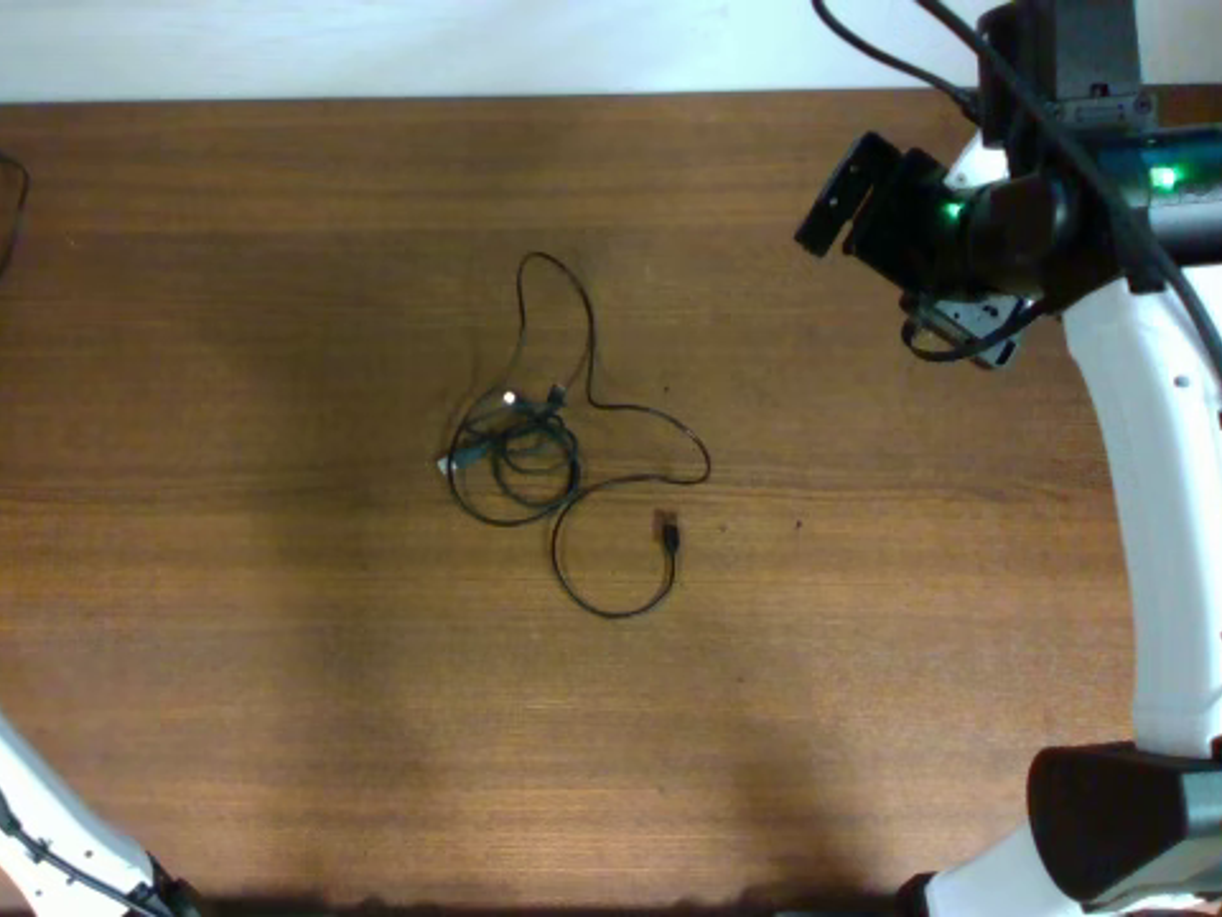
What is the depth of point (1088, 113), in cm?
49.4
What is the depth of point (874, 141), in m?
0.63
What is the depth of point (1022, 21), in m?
0.51
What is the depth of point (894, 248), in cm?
61.3
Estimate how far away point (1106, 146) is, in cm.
44.5
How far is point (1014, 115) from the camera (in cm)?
52.0
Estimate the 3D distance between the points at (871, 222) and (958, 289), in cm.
5.7
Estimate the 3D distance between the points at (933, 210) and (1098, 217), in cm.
16.0
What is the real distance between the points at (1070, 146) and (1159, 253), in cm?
5.6
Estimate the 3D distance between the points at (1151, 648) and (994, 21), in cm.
28.2
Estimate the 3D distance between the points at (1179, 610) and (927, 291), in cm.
23.7
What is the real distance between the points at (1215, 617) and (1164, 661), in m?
0.03
